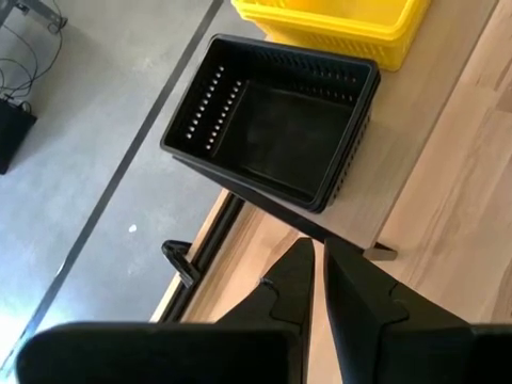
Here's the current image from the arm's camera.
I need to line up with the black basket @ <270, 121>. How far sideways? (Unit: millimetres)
Centering the tool tip on the black basket @ <270, 121> calls for a sideways translation of 33 mm to the left.
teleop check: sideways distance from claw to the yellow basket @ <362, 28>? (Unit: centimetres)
Compared with the fingertips, the yellow basket @ <362, 28> sits off to the side by 4.2 cm to the right.
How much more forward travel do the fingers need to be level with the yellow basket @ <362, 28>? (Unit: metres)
The remaining forward travel before the fingers are even with the yellow basket @ <362, 28> is 0.193 m.
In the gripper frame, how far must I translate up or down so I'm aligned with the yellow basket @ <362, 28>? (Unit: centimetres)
The up/down offset of the yellow basket @ <362, 28> from the tool axis, in the end effector's frame, is 8.6 cm up.
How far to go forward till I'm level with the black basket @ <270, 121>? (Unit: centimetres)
The fingertips would draw level with the black basket @ <270, 121> after a forward move of 25.3 cm.
